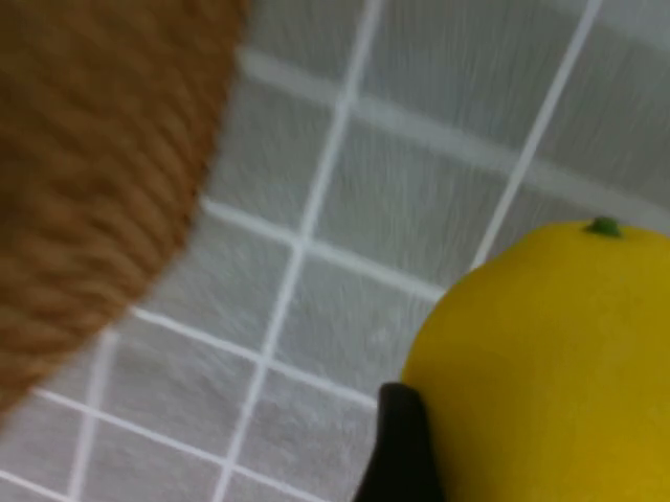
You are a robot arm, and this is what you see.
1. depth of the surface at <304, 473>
214 mm.
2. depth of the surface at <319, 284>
191 mm.
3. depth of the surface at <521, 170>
174 mm.
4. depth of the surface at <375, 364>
198 mm.
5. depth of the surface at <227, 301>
194 mm.
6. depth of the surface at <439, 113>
170 mm.
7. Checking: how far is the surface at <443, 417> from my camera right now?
96 mm.
